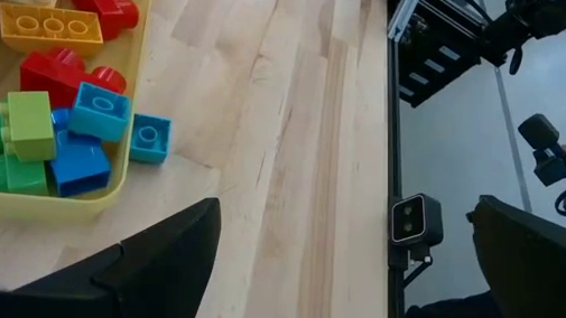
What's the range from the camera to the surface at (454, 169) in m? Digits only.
1.817
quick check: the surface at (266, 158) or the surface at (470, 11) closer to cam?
surface at (266, 158)
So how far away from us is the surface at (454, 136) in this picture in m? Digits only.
1.947
